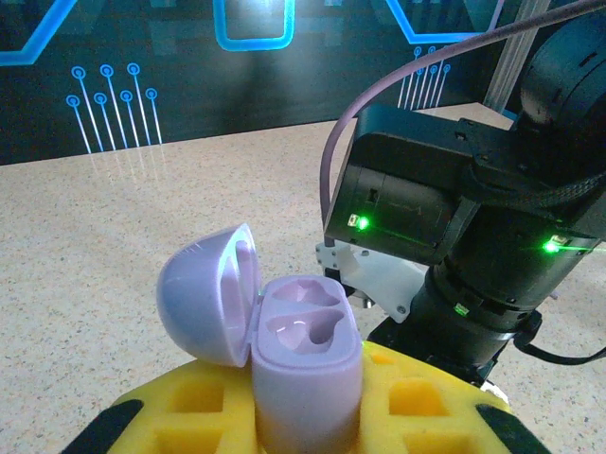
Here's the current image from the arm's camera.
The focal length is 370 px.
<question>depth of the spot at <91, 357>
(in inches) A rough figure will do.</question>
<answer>Estimated at 13 in.</answer>
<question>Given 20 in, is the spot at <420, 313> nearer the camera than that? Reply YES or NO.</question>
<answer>YES</answer>
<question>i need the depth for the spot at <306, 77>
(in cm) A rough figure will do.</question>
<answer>68 cm.</answer>
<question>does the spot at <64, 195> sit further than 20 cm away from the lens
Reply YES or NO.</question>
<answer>YES</answer>
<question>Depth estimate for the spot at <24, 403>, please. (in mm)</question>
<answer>Close to 291 mm.</answer>
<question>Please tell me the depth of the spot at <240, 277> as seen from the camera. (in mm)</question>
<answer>79 mm or so.</answer>
